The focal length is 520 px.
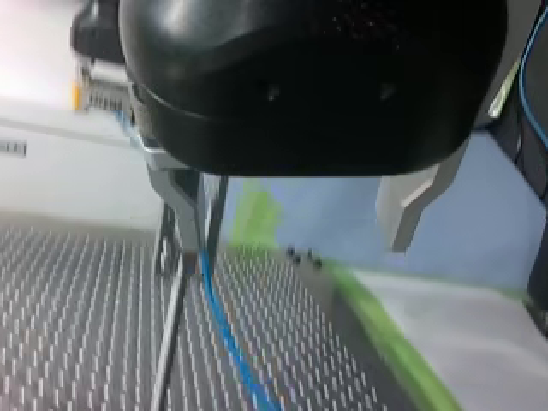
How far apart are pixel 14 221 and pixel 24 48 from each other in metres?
0.791

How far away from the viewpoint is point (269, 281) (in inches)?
22.97

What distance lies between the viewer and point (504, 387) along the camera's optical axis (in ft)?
1.584

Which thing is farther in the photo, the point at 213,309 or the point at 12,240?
the point at 12,240

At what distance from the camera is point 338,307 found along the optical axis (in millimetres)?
555

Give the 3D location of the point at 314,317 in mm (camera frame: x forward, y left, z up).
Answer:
(514, -40, -111)

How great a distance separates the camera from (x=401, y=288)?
2.200 ft

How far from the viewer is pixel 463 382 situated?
46.2cm

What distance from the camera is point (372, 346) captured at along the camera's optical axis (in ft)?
1.580

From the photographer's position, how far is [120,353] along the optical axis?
0.376m

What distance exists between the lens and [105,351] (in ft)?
1.228

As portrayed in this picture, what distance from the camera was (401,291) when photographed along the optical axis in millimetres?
655

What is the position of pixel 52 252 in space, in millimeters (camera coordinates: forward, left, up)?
(523, 226, -48)

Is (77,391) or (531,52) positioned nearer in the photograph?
(77,391)

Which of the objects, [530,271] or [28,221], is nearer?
[28,221]

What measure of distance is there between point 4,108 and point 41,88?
0.174m

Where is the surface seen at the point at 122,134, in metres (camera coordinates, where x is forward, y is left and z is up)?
(1.087, 0.318, 0.149)

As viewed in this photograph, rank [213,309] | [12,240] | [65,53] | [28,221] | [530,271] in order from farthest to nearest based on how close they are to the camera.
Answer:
[65,53]
[530,271]
[28,221]
[12,240]
[213,309]

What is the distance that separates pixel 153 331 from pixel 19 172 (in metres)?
0.761

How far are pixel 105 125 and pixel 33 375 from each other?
0.873 m

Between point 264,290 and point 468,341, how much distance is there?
0.736 feet

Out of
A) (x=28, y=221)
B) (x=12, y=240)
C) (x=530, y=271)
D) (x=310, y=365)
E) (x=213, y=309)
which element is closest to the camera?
(x=310, y=365)

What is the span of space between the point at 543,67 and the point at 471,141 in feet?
0.654
